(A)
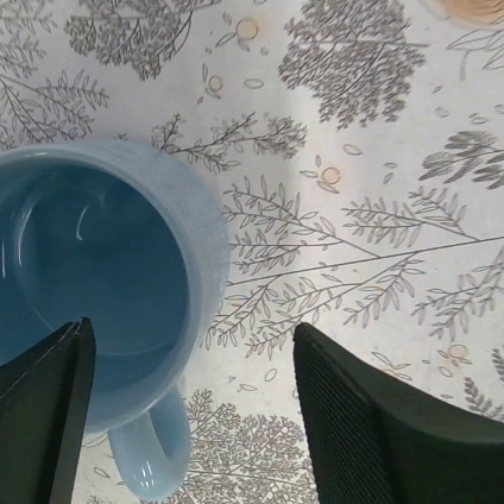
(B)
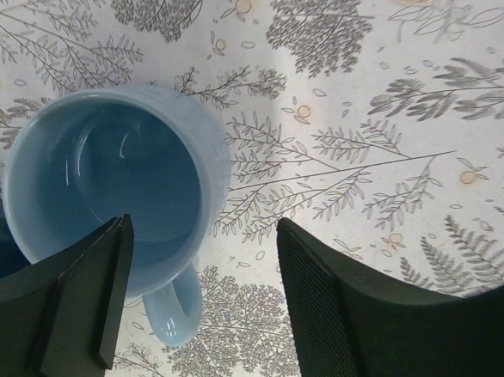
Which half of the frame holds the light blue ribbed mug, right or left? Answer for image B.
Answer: Left
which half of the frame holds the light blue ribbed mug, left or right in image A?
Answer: Left
